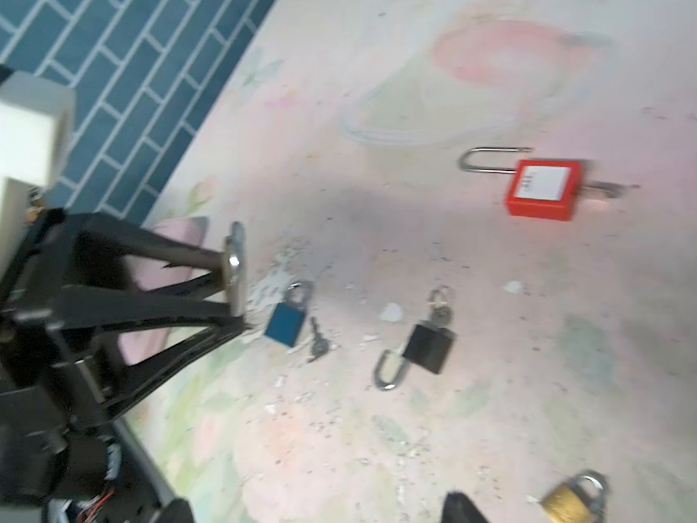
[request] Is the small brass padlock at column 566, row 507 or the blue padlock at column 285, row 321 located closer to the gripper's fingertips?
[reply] small brass padlock
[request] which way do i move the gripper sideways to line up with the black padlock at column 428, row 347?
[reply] right
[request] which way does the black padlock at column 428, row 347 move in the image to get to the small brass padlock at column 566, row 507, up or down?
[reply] down
